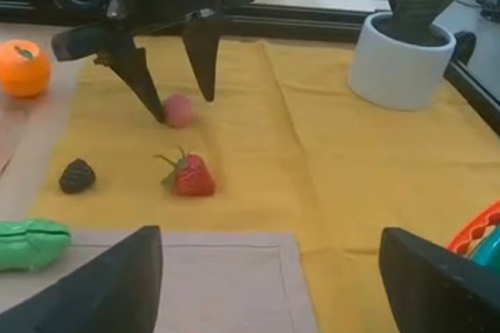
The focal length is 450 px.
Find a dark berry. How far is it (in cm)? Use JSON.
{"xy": [76, 177], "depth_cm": 34.2}
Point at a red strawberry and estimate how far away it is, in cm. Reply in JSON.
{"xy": [189, 180], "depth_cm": 34.6}
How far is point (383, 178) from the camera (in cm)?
39.8
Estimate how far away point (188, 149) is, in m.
0.400
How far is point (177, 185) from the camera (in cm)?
34.9
